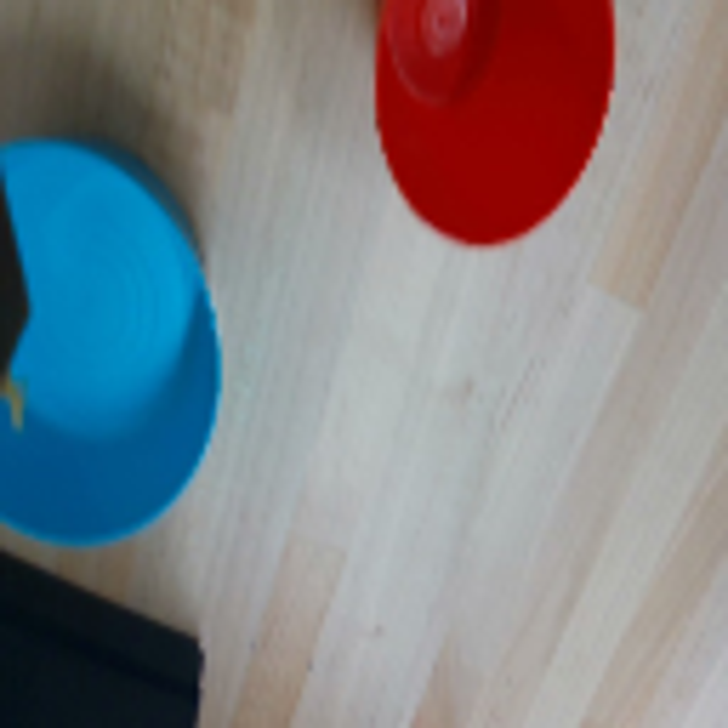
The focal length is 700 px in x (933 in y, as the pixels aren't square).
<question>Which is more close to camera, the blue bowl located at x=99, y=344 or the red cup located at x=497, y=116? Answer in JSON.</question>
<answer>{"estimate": "red cup"}</answer>
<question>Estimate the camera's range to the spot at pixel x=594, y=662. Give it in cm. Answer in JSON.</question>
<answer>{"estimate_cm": 40.7}</answer>
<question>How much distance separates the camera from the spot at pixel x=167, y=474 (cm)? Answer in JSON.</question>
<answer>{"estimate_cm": 30.2}</answer>
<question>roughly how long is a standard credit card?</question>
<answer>A standard credit card is about 8.6 cm long.</answer>
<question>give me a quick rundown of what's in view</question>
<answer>Two round, open containers sit on a pale wood-grain surface, one at the left edge and one at the top. Dark parts, probably the gripper, show at the left edge and bottom-left corner. The rest of the surface is mostly clear.</answer>
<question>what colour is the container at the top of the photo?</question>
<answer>It's red.</answer>
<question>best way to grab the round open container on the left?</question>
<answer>Pinch it gently by the rim.</answer>
